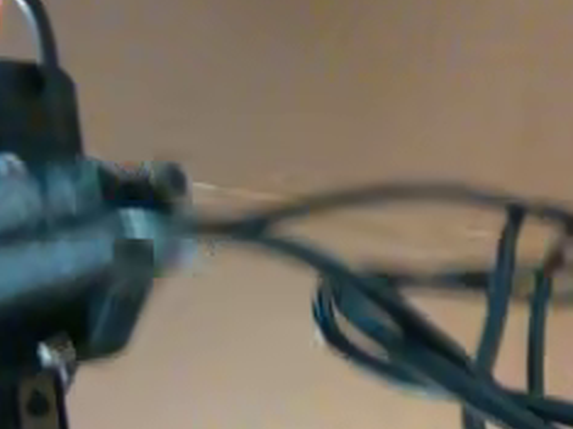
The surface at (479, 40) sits 89.5 cm from the camera.
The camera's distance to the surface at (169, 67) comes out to 94.8 cm.
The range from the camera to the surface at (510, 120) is 89.3 cm.
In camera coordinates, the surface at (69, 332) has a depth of 17.5 cm.
